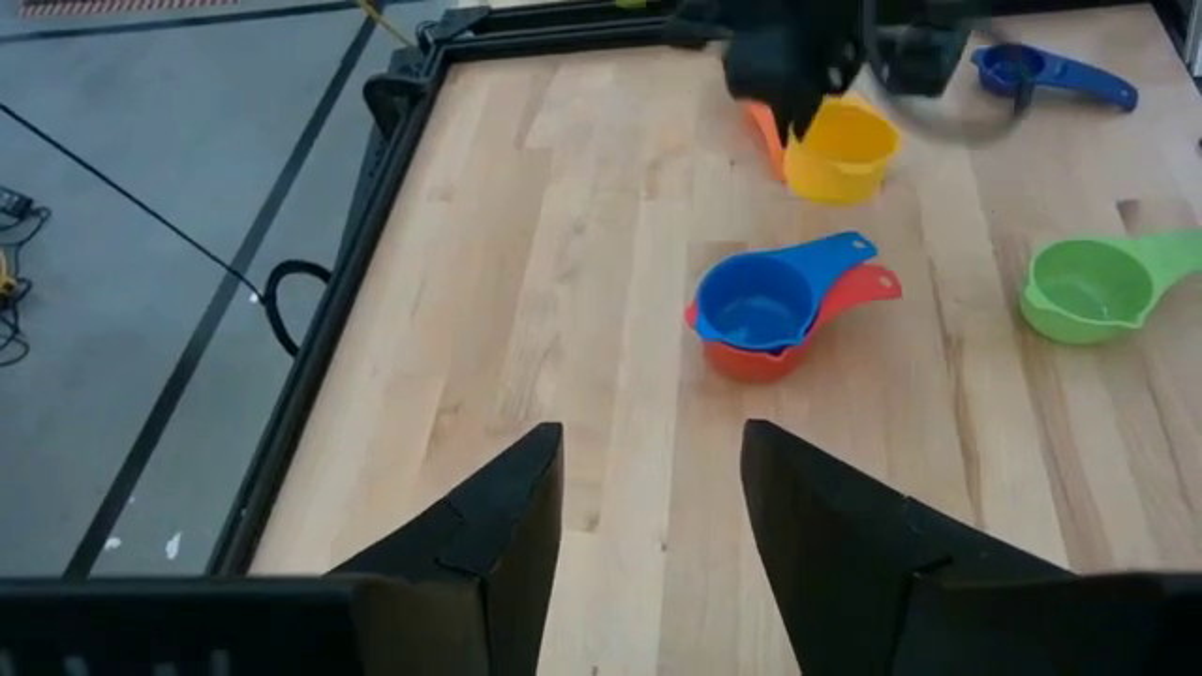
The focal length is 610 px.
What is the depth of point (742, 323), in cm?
44.8
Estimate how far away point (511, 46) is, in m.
0.709
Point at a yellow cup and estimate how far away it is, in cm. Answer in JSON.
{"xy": [836, 160], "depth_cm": 49.1}
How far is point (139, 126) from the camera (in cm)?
249.1
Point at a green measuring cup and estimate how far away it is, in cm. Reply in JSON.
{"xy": [1099, 278], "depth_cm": 41.9}
